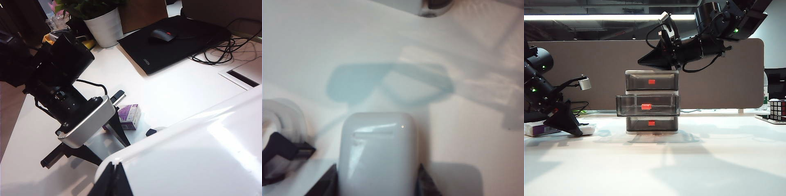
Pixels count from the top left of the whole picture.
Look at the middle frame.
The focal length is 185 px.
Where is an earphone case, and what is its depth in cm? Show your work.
Pixel: (377, 153)
Endpoints: (339, 154), (418, 154)
Span in pixels = 418 − 339 = 79 px
Actual span ≈ 4.1 cm
Depth = focal length × actual span ÷ span in pixels = 185 × 4.1 ÷ 79 = 9.6 cm
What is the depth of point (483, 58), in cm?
12.5
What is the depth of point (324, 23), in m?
0.15
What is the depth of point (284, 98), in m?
0.13
